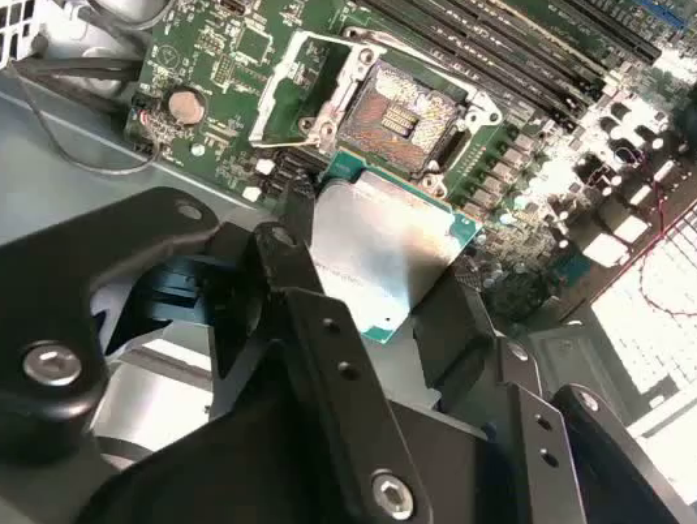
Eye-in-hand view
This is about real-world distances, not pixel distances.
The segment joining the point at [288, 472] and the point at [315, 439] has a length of 6 mm.
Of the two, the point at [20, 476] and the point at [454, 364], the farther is the point at [454, 364].
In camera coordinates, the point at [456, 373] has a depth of 133 mm.
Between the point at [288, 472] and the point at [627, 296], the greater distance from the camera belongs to the point at [627, 296].
